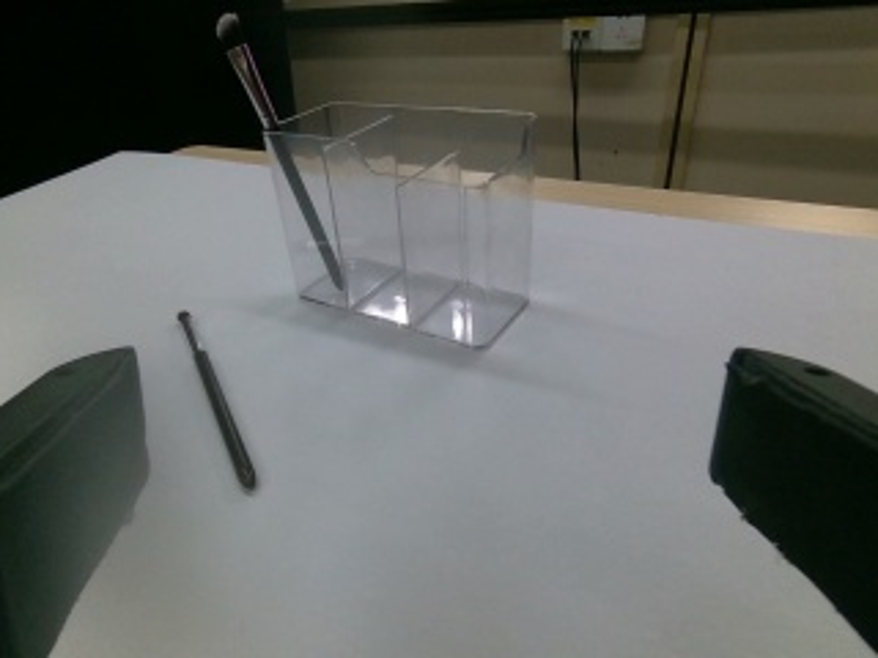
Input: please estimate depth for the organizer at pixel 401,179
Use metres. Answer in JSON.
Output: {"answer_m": 0.267}
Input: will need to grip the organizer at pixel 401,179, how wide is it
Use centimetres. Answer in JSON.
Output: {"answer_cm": 13.1}
